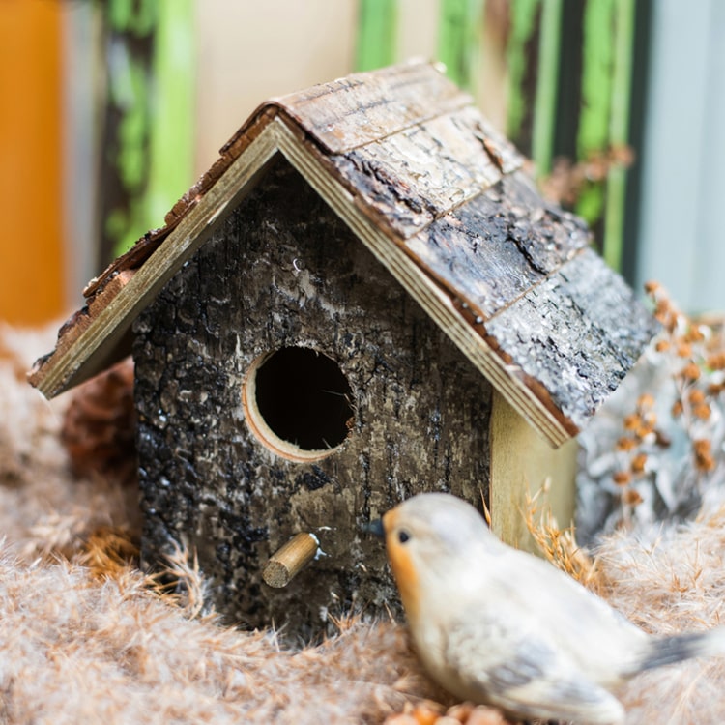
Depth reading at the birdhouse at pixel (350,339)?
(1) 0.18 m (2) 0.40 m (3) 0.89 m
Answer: (2) 0.40 m
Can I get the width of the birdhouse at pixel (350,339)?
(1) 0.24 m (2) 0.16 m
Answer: (2) 0.16 m
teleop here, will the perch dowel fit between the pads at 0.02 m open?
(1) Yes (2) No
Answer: (1) Yes
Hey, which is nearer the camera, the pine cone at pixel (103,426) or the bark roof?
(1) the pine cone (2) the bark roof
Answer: (2) the bark roof
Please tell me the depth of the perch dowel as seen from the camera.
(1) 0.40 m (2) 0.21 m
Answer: (1) 0.40 m
